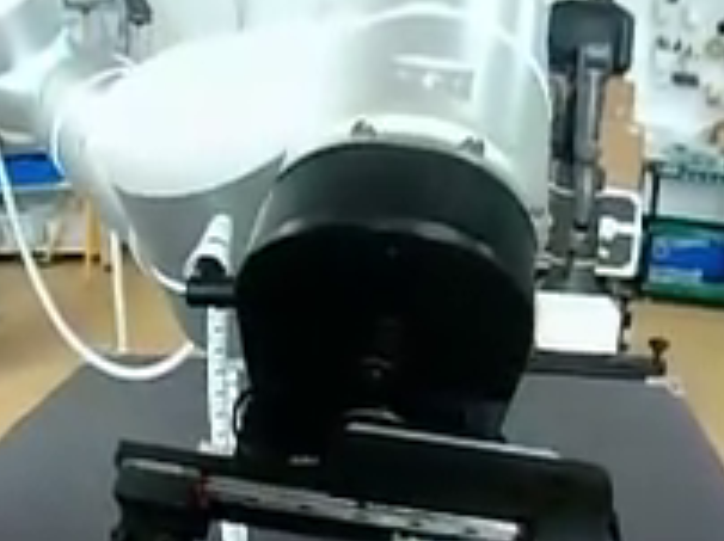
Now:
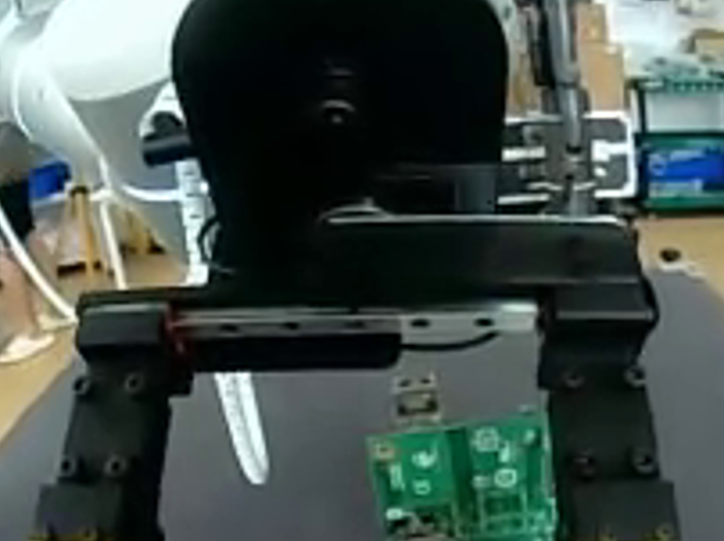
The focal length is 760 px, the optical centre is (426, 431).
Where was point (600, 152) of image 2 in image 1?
[606, 230]
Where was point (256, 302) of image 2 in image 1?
[276, 481]
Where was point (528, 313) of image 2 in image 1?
[509, 531]
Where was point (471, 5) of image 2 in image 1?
[509, 299]
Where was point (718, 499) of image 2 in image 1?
out of view
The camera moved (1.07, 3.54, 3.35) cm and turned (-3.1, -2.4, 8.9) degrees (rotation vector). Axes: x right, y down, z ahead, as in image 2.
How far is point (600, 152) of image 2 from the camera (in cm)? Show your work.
Same point in image 1: (606, 230)
Lens distortion: too large to triangulate
Estimated depth ≈ 324.6 cm
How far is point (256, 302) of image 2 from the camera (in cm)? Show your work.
Same point in image 1: (276, 481)
Lens distortion: small
Without the rotation = (276, 481) rotated by (3.1, 2.4, -8.9) degrees = (315, 460)
Parallax in y = 460 - 302 = 158 px
Pixels from centre = 460 - 431 = 29 px
Depth = (focal length × move down - pixels from centre × move ahead) / parallax = (760 × 3.54 - 29 × 3.35) / 158 = (2690.4 - 97.15) / 158 = 2593.25 / 158 = 16.4 cm
